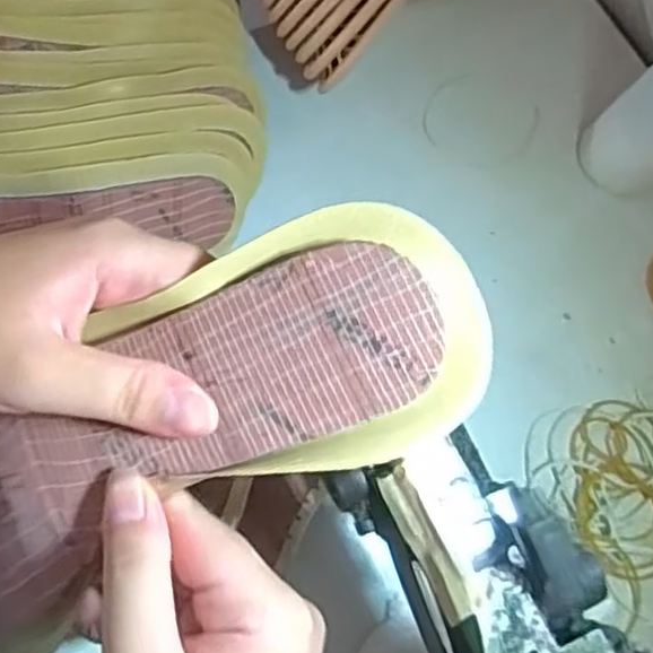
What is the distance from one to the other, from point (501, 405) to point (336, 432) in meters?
0.255

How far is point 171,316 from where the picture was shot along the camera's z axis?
0.250m

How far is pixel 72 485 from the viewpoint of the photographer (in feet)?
0.835

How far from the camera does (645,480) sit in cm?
48.0

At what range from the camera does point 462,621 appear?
0.279m

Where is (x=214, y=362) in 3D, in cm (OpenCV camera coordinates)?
(-3.7, 1.0, 24.7)

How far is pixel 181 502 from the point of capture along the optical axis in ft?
0.835

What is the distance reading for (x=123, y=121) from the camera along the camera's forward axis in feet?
1.378

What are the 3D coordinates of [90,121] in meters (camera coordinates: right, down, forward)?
(-0.134, -0.117, 0.413)

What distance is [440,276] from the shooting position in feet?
0.762

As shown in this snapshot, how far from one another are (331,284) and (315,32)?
0.901ft

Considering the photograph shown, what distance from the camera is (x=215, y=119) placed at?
1.449 feet

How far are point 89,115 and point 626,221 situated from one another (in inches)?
13.42

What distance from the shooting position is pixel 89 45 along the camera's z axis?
42.6 cm

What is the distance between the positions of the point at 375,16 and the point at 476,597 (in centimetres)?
32.4

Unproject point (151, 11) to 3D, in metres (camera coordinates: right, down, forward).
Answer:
(-0.109, -0.195, 0.449)

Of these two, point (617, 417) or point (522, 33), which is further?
point (522, 33)

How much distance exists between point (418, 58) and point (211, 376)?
0.357 m

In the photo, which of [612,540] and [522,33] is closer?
[612,540]

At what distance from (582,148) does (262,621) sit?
15.76 inches
